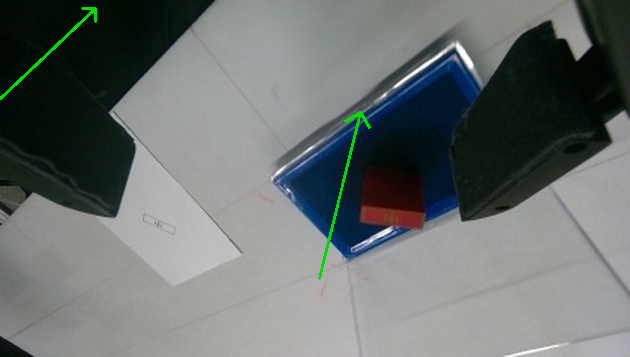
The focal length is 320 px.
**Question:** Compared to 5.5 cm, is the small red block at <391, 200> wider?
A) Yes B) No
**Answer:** B) No

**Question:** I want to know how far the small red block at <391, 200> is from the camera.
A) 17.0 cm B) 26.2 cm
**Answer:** A) 17.0 cm

